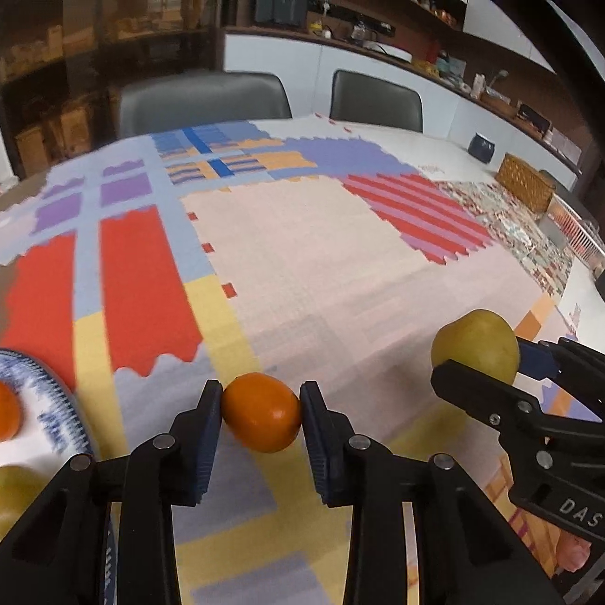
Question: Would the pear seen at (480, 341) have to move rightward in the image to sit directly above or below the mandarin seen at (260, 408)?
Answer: No.

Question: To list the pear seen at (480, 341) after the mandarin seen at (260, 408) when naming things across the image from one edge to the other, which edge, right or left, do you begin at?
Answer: Left.

